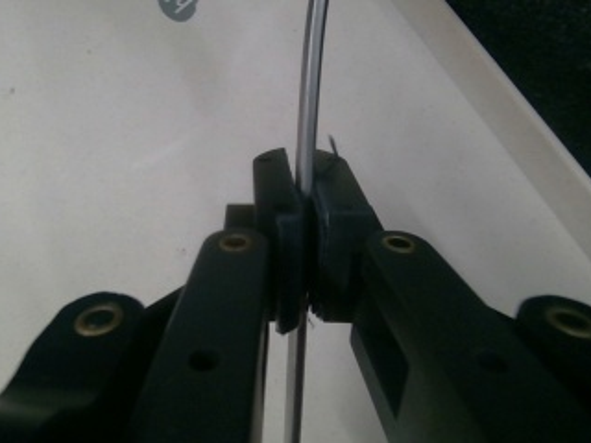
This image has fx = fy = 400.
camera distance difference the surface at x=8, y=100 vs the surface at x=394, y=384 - 11.1 centimeters
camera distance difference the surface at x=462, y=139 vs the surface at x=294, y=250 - 6.4 centimeters
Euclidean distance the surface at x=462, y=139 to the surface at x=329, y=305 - 9.4 centimeters
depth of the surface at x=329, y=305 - 9.1 centimeters
